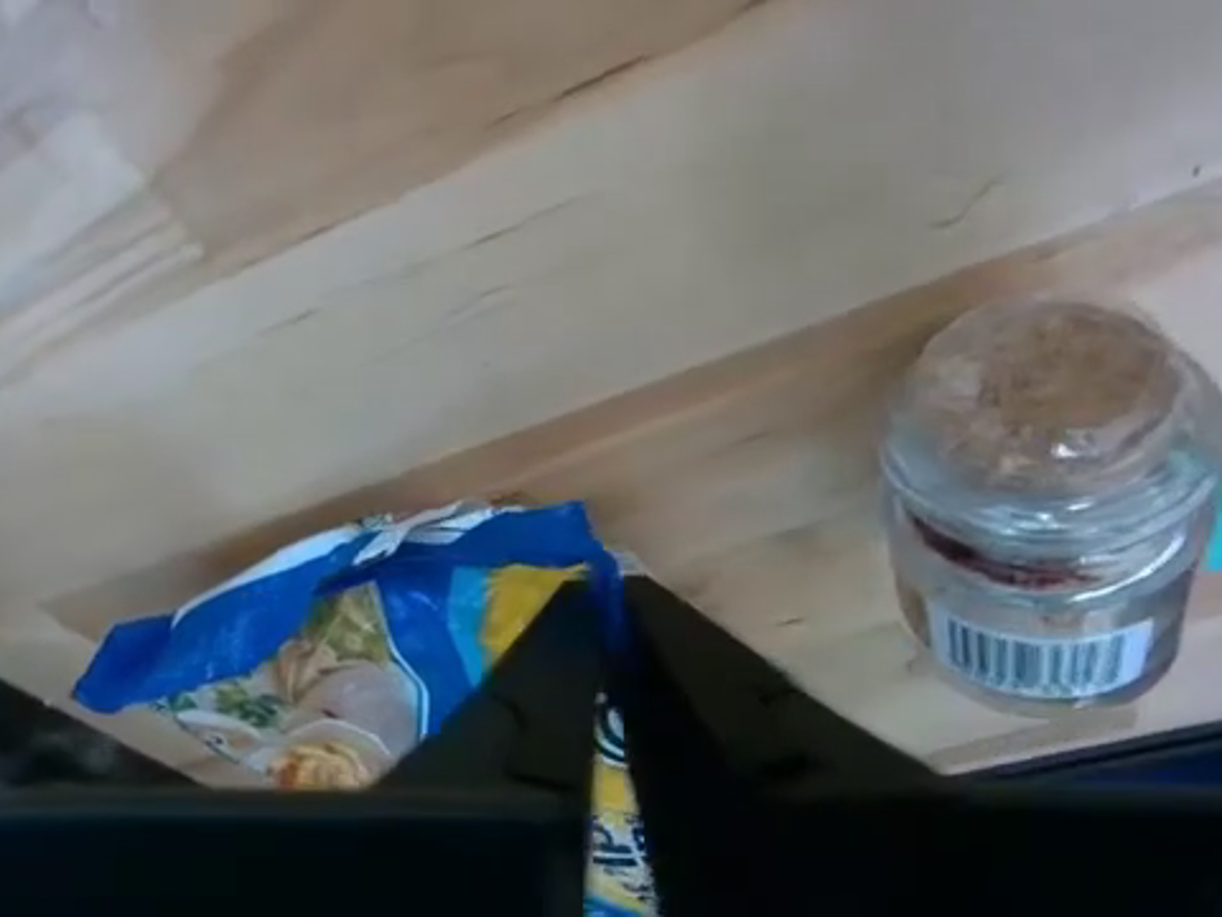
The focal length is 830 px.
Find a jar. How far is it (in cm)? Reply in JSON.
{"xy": [1057, 441], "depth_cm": 9.6}
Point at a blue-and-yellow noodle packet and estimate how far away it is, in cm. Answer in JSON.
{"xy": [322, 661], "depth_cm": 13.6}
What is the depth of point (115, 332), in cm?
11.3
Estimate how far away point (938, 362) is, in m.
0.11
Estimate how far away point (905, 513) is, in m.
0.11
